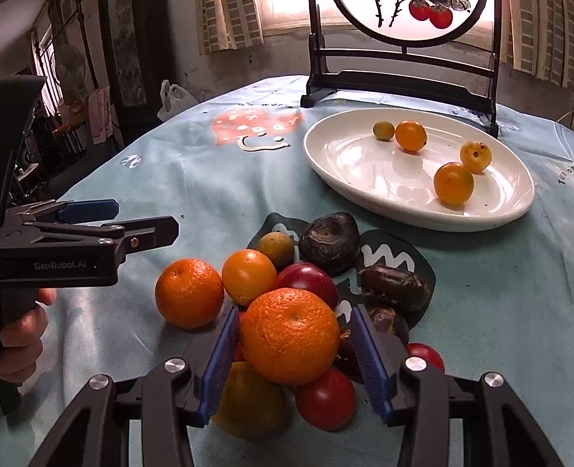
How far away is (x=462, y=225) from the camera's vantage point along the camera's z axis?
0.546ft

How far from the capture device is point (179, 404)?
0.061m

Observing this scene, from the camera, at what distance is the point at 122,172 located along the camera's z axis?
0.363 metres

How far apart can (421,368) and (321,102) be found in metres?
0.515

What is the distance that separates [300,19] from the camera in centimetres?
95.1

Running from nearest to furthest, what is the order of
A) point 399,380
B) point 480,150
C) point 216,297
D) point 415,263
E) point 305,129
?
point 399,380, point 216,297, point 415,263, point 480,150, point 305,129

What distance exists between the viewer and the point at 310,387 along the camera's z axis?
11.0 centimetres

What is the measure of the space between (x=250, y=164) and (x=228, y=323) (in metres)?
0.246

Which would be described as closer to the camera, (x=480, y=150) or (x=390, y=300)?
(x=390, y=300)

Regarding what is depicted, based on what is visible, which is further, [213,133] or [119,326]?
[213,133]

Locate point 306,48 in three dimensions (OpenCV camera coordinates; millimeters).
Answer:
(76, -818, 1016)

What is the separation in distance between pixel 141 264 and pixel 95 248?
5.24 inches

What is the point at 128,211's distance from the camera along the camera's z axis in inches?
11.30

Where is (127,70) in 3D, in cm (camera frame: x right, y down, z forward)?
(-100.4, -102.4, 129.2)

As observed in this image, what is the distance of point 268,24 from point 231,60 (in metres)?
0.288

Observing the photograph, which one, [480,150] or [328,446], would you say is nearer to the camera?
[328,446]

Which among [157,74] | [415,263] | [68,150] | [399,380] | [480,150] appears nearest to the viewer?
[399,380]

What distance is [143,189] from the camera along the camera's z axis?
1.031 feet

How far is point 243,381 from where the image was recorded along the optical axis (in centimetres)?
10.8

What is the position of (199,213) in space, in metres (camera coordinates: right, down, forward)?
(-0.087, -0.021, 0.264)

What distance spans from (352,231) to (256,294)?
8.0 centimetres

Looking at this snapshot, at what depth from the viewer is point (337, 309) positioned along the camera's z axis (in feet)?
0.555

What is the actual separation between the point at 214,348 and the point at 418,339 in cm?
11.9
